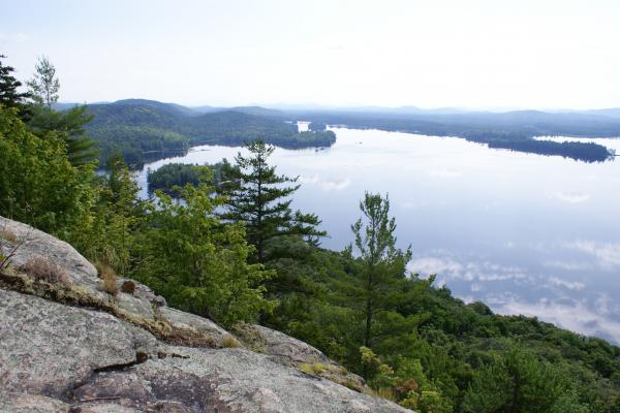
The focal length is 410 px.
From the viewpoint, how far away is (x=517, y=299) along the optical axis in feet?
188

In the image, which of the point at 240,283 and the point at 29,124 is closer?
the point at 240,283

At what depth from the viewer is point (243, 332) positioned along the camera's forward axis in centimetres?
859

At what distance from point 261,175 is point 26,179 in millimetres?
10038

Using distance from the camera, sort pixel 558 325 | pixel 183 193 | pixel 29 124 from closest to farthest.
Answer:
1. pixel 183 193
2. pixel 29 124
3. pixel 558 325

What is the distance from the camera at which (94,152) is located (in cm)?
2627

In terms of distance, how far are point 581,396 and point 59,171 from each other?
32.4 metres

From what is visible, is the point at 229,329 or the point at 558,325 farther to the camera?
the point at 558,325

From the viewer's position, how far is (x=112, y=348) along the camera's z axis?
416cm

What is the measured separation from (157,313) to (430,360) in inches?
913

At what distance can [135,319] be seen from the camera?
4.98 meters

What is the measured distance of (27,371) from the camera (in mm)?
3545

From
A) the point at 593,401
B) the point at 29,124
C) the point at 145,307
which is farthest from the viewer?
the point at 593,401

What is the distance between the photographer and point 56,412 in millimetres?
3240

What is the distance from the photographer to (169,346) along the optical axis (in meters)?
4.82

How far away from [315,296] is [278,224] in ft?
11.8

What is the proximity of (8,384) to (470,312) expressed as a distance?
51.3 m

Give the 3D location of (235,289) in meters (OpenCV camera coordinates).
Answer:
(-1.79, 1.98, 9.81)

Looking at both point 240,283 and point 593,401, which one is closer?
point 240,283

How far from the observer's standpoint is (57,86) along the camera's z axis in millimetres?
37281

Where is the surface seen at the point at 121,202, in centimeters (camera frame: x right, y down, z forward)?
(-503, -10, 1098)

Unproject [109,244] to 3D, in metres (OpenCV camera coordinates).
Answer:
(-4.80, 0.90, 9.83)

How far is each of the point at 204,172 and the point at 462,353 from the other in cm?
3400
